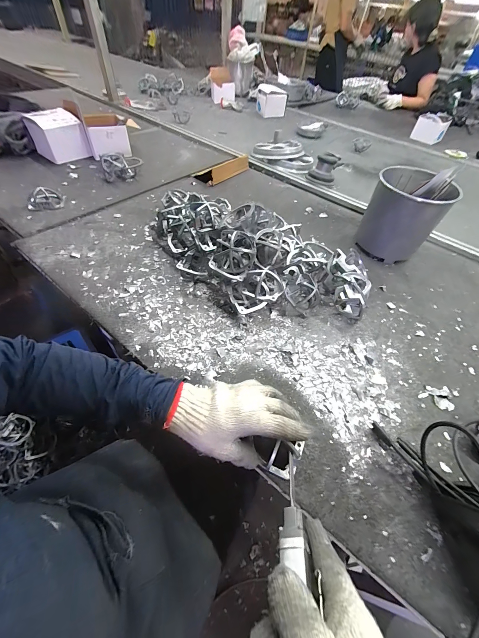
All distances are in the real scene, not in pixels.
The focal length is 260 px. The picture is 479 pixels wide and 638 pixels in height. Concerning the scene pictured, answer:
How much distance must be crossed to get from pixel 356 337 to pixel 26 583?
550 millimetres

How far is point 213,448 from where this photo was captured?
331mm

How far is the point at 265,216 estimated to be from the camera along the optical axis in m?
0.637

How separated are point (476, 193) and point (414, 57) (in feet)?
5.073

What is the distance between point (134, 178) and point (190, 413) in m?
0.866

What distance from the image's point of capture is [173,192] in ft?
2.378

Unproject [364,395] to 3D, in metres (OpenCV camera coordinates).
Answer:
(0.216, 0.132, 0.447)

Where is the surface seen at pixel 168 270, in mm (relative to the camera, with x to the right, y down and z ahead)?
(-167, -114, 608)

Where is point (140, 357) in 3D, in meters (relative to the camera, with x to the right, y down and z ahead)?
(-0.174, 0.068, 0.458)

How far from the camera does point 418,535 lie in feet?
1.088

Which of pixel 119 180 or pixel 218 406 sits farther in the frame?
pixel 119 180

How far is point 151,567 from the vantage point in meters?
0.340

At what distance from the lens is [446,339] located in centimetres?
54.7

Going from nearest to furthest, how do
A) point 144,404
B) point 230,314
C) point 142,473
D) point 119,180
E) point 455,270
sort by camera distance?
1. point 144,404
2. point 142,473
3. point 230,314
4. point 455,270
5. point 119,180

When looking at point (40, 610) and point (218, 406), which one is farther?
point (218, 406)

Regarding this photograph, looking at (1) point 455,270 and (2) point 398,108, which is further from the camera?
(2) point 398,108

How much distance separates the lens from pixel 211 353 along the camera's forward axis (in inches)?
18.75

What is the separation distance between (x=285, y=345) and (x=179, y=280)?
0.918ft

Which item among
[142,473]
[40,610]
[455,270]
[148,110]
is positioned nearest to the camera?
[40,610]

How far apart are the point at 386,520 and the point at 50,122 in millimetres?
1327

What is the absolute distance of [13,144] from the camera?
87.4 cm

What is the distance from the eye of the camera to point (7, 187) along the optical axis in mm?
762

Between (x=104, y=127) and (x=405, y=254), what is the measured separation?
3.458ft
